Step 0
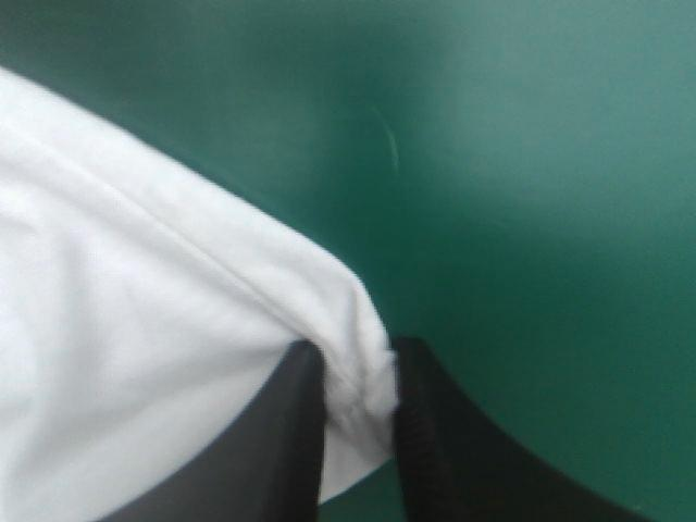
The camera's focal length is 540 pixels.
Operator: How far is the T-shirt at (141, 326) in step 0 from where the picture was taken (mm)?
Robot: From where the picture was taken, the T-shirt at (141, 326) in step 0 is about 115 mm away.
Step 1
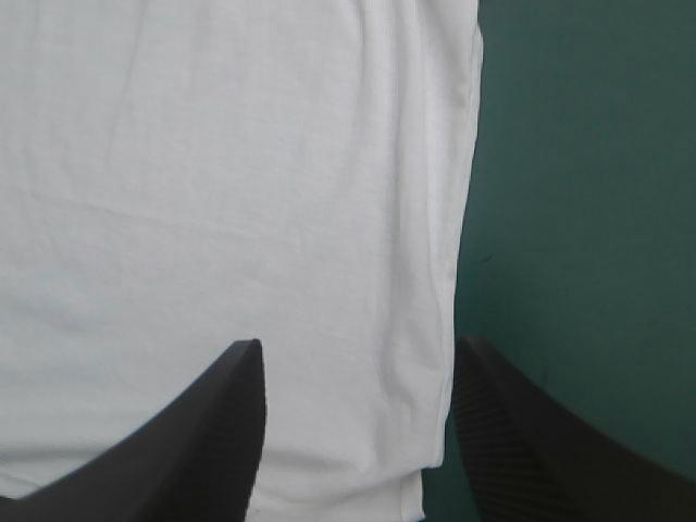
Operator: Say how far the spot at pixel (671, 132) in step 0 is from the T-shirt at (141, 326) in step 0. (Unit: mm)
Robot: The segment joining the spot at pixel (671, 132) in step 0 and the T-shirt at (141, 326) in step 0 has a length of 108 mm.
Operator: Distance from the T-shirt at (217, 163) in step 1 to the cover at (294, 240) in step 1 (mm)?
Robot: The vector from the cover at (294, 240) in step 1 to the T-shirt at (217, 163) in step 1 has a length of 67 mm.
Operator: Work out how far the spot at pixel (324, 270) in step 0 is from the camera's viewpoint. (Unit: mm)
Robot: From the lens, the spot at pixel (324, 270) in step 0 is about 109 mm away.
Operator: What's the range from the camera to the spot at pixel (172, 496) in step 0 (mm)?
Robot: In camera coordinates, the spot at pixel (172, 496) in step 0 has a depth of 65 mm.
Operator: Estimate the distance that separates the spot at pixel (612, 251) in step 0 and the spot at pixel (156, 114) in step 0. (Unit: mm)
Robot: As the crow flies, the spot at pixel (612, 251) in step 0 to the spot at pixel (156, 114) in step 0 is 87 mm.
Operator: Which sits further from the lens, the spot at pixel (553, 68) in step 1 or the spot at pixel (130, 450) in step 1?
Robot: As for the spot at pixel (130, 450) in step 1 and the spot at pixel (553, 68) in step 1, the farther away is the spot at pixel (553, 68) in step 1.
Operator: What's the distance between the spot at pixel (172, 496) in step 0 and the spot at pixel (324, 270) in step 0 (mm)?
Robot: The segment joining the spot at pixel (172, 496) in step 0 and the spot at pixel (324, 270) in step 0 has a length of 53 mm.
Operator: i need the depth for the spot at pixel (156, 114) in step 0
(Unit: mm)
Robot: The depth at the spot at pixel (156, 114) in step 0 is 95 mm.
